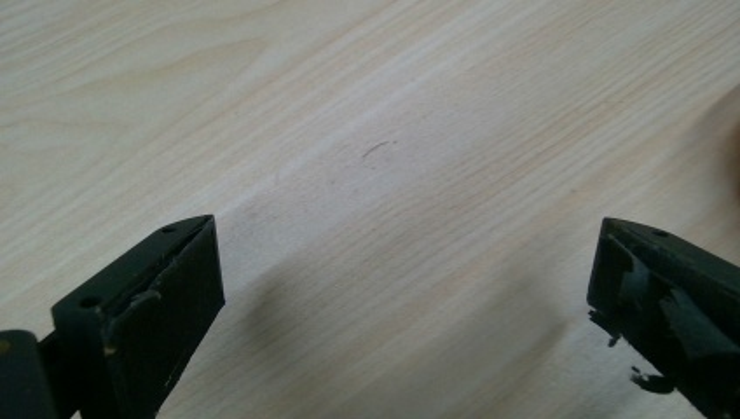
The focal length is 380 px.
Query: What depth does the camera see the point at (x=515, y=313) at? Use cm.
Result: 10.6 cm
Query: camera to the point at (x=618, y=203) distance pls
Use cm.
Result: 11.5 cm
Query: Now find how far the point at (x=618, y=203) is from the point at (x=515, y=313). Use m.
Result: 0.048 m
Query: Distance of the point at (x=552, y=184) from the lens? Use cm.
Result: 11.8 cm
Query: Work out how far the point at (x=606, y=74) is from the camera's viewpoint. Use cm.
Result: 13.1 cm
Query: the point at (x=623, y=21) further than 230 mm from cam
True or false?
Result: false
